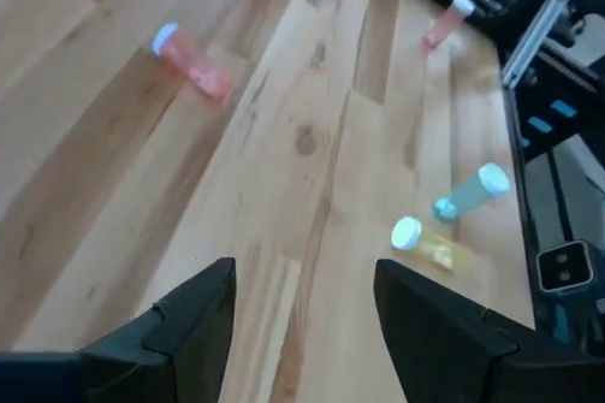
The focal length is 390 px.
In normalised coordinates running from -1 at the right edge to +1 at the left edge, is the pink-orange bottle located at 173,46's horizontal coordinate positive or negative?
positive
Which way would a fan aimed from the pink-orange bottle located at 173,46 at the white cap located at 407,232 push the air, left or right as seen by the camera?
right
Is 'go right' good advice for getting the gripper to the white cap located at 407,232, judging by the camera view?
yes
